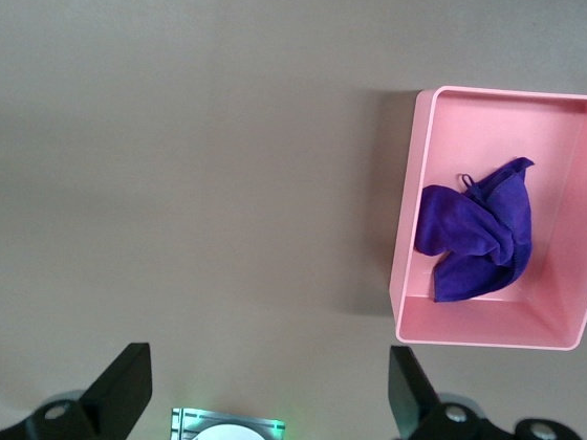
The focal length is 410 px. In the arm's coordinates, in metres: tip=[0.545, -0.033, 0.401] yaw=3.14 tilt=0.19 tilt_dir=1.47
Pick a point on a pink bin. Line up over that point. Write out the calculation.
Pink bin: pixel (408, 217)
Spot straight below the gripper: (295, 160)
Gap right in the picture ~ 0.143 m
Gap up in the picture ~ -0.064 m
Picture right, in the arm's axes = (cos(yaw), sin(yaw)) = (cos(3.14), sin(3.14)) = (-1.000, 0.002)
Picture up, in the arm's axes = (-sin(yaw), cos(yaw)) = (-0.002, -1.000)
Move = gap right * picture right + gap up * picture up = 0.143 * (-1.000, 0.002) + (-0.064) * (-0.002, -1.000) = (-0.143, 0.064) m
Target = tip + move = (0.545, -0.033) + (-0.143, 0.064) = (0.402, 0.031) m
Length of the move = sqrt((-0.143)**2 + 0.064**2) = 0.157 m
Lined up already (within 0.02 m)? 0.157 >= 0.02, so no
